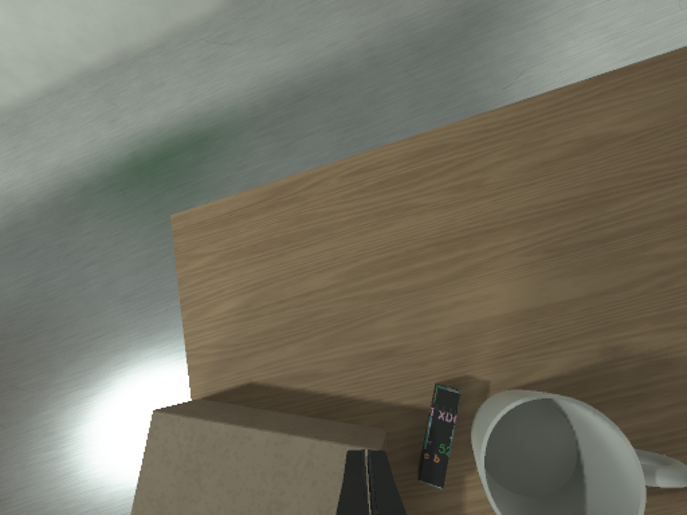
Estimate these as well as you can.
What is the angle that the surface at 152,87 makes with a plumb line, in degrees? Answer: 90 deg
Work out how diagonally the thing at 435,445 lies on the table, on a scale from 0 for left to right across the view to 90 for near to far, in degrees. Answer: 75 deg
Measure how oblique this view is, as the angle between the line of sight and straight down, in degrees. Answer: 18 deg
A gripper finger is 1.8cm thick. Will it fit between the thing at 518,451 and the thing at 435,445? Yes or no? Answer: no
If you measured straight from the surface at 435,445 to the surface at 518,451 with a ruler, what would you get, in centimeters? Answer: 5.9cm
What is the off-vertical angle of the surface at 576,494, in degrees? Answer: 5 deg
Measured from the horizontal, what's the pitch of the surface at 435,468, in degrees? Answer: 0 deg
